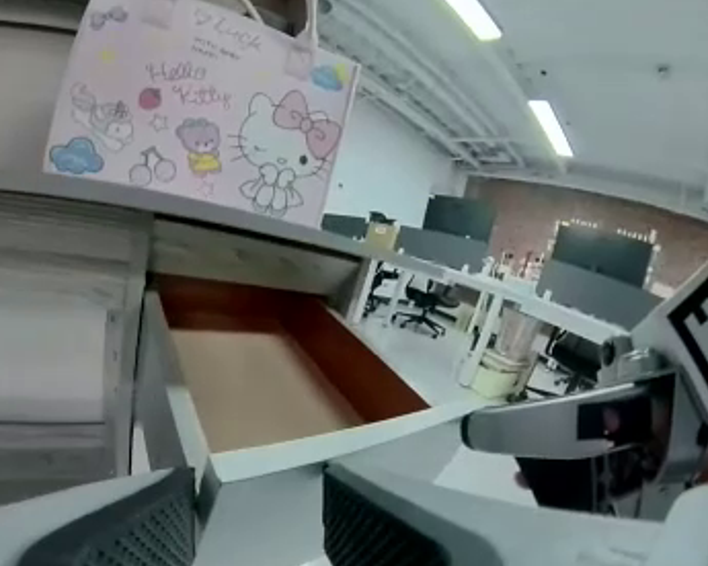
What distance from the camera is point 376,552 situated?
68mm

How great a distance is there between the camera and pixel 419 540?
0.058 metres

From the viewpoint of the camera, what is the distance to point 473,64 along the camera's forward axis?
114.02 inches

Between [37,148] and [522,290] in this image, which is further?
[522,290]

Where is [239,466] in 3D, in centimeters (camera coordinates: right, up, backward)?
(-3.5, -6.0, -8.5)

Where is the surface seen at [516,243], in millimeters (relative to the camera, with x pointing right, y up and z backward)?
(2576, 649, -4929)

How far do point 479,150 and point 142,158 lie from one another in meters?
5.527

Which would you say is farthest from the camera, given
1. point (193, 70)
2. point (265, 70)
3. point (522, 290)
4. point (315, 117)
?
point (522, 290)

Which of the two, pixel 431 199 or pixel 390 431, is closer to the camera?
pixel 390 431

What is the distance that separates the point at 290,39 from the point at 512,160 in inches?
216.52

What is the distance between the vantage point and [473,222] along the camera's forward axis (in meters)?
2.477

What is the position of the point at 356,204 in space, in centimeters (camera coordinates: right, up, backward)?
(4.6, 106.0, -420.4)

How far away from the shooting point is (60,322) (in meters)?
0.145

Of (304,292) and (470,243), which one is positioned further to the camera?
(470,243)

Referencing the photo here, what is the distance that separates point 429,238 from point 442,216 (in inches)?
9.84

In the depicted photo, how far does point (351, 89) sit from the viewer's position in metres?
0.406

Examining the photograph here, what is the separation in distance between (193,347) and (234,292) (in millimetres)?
91

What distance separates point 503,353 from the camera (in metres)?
2.286

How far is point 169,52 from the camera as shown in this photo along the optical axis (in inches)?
10.40

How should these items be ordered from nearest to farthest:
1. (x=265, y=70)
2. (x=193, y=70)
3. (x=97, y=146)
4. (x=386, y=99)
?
(x=97, y=146)
(x=193, y=70)
(x=265, y=70)
(x=386, y=99)

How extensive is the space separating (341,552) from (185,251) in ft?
0.693

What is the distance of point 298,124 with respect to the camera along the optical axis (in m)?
0.380

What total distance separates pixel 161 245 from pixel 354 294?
0.194 metres
